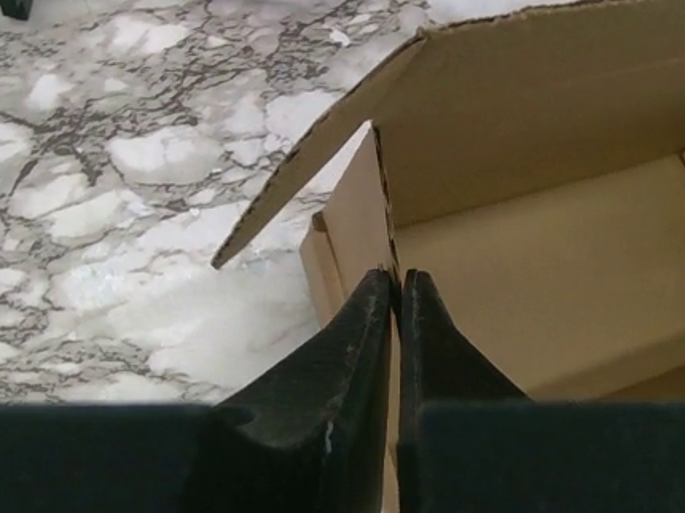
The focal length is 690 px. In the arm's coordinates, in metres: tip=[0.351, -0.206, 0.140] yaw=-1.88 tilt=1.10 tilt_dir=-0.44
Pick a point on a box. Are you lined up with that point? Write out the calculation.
Box: pixel (606, 77)
Spot straight below the gripper: (330, 312)
Error right in the picture ≈ 0.046 m
Error up in the picture ≈ 0.047 m
Picture right, in the arm's axes = (cos(yaw), sin(yaw)) = (cos(-1.88), sin(-1.88)) = (-0.304, -0.953)
Picture up, in the arm's axes = (-sin(yaw), cos(yaw)) = (0.953, -0.304)
Move = error right × picture right + error up × picture up = 0.046 × (-0.304, -0.953) + 0.047 × (0.953, -0.304) = (0.031, -0.058) m
New position = tip + move = (0.351, -0.206) + (0.031, -0.058) = (0.382, -0.264) m
Distance to move = √(0.031² + (-0.058)²) = 0.066 m
Lined up (within 0.02 m)? 0.066 ≥ 0.02, so no
